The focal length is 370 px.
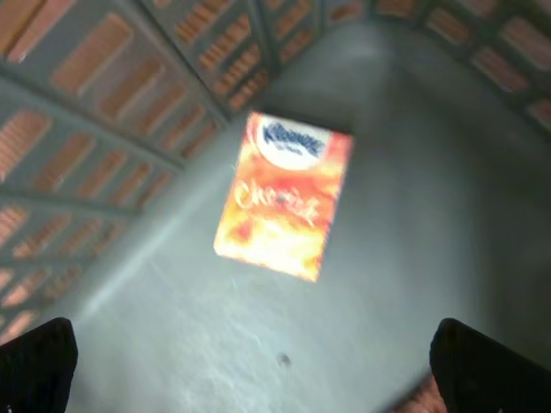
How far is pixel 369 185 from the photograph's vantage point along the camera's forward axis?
0.208 metres

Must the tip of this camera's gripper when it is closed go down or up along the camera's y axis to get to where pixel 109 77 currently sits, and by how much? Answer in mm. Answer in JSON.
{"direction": "up", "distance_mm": 74}

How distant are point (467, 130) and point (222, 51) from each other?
136 millimetres

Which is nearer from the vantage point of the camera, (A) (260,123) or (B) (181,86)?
(B) (181,86)

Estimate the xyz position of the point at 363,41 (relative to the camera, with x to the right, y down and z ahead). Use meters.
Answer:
(0.047, -0.089, 0.203)

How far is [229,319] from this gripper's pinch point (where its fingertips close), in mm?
124

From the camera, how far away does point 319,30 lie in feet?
0.626

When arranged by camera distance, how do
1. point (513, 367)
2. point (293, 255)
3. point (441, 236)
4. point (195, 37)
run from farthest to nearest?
1. point (441, 236)
2. point (293, 255)
3. point (195, 37)
4. point (513, 367)

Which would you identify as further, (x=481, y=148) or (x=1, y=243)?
(x=481, y=148)

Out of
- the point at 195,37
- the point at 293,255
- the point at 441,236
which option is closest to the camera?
the point at 195,37

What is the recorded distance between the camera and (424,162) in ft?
0.675

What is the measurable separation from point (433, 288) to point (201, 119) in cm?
15.0

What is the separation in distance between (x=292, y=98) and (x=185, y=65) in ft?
0.279

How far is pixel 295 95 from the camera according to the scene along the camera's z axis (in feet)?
0.686

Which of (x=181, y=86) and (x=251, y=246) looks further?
(x=251, y=246)

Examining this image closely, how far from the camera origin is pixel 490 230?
0.203 meters

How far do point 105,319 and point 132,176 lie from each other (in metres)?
0.103

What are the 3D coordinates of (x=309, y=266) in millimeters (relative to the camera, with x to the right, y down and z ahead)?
(16, 29, 183)

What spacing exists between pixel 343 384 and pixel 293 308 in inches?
1.95

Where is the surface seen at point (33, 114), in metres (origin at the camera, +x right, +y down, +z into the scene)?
(-0.068, -0.026, 0.100)

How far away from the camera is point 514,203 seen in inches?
7.95

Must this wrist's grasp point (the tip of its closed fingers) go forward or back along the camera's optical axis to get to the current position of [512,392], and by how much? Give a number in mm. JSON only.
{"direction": "back", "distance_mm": 24}

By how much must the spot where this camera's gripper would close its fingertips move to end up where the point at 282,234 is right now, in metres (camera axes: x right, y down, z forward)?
(0.011, -0.020, 0.087)

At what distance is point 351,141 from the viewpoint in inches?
8.21

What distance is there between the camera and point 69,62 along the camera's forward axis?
0.316 ft

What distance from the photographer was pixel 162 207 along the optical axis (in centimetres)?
20.9

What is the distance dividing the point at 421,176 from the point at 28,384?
193mm
